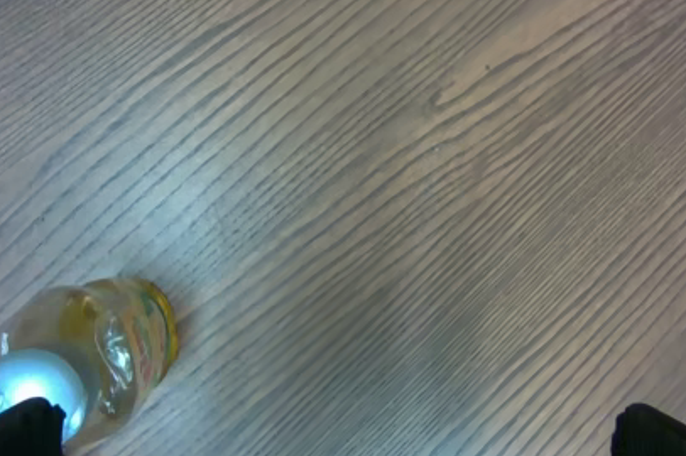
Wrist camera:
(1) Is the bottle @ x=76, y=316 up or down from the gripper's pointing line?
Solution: down
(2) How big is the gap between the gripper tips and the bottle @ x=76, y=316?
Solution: around 15.8 cm
